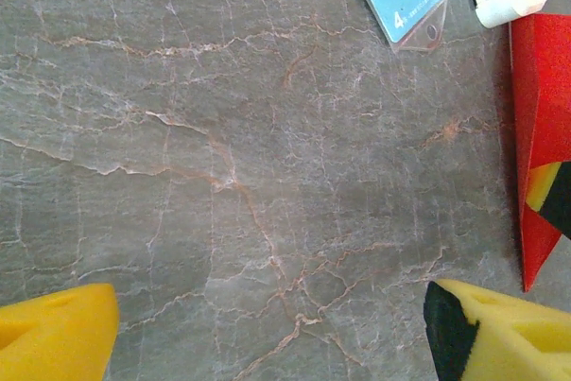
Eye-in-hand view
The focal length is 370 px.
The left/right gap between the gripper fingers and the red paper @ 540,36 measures 191 mm to the right.
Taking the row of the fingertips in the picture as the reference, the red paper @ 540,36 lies above it.
